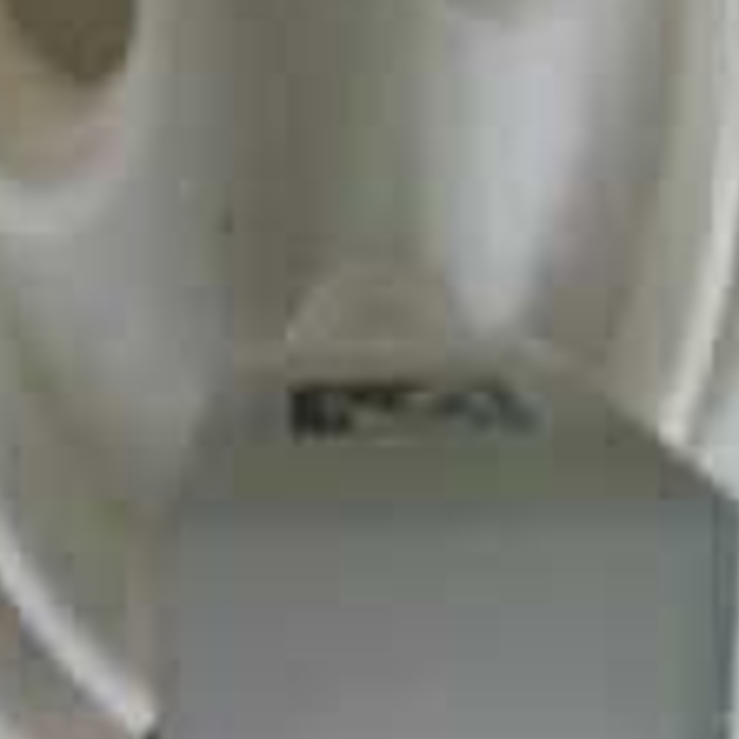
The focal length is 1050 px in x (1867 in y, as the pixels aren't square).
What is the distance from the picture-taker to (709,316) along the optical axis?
12.7cm

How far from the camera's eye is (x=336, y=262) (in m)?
0.146

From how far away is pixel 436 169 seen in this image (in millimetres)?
144

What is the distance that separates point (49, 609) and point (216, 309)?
0.104 feet

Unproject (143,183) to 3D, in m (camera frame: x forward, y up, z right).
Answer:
(0.143, 0.014, -0.031)

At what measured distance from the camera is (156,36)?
12.3cm

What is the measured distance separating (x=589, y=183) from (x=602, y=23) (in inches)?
0.48

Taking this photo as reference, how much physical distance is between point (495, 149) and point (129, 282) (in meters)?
0.052

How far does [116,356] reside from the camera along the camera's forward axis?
148 millimetres

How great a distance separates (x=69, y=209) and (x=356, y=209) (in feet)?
0.130

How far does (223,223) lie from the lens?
0.145 metres

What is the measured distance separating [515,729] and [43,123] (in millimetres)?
84

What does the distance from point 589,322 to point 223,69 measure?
54mm

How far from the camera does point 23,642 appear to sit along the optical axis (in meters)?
0.140

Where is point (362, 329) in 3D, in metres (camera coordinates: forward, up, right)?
(0.140, 0.003, -0.001)

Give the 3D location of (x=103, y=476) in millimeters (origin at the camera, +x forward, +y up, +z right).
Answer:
(151, -9, -38)

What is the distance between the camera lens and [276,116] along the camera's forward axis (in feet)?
0.465

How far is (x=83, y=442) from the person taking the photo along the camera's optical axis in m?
0.150
